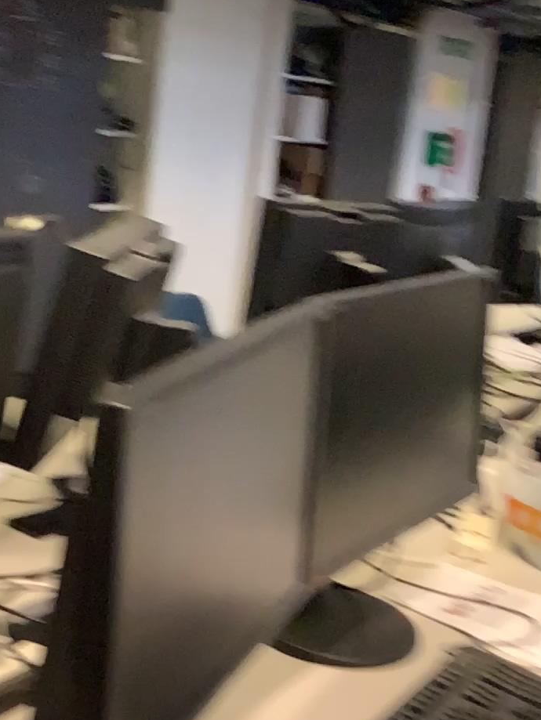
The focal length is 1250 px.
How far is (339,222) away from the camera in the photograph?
301 cm

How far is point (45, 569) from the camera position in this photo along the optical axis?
72.8 inches

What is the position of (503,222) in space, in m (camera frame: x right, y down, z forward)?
(0.74, -0.44, 4.00)

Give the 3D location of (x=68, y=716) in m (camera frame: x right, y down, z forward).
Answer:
(-0.17, 0.30, 1.06)

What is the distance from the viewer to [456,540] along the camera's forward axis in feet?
7.40

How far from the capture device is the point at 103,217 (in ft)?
6.83

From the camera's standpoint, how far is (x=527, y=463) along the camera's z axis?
2182 millimetres

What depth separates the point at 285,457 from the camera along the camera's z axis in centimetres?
143

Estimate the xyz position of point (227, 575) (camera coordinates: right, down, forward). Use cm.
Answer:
(-4, 22, 130)

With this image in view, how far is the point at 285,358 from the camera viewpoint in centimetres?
134

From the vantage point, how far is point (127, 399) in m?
1.01

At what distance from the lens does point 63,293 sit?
1856 mm
